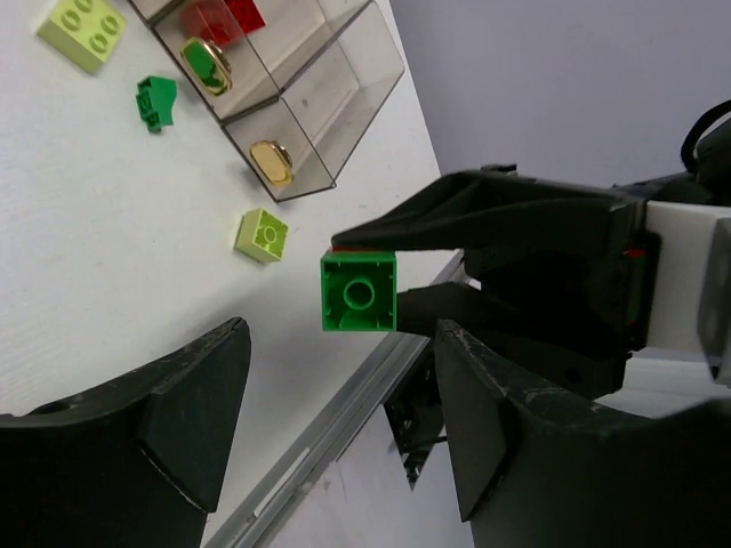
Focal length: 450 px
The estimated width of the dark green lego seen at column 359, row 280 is 1.2 inches.
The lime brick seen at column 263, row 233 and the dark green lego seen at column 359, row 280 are 7.1 inches apart.
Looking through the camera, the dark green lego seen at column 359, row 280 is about 7.4 inches away.
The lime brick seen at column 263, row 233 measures 1.4 inches across.
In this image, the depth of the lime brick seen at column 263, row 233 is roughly 13.7 inches.
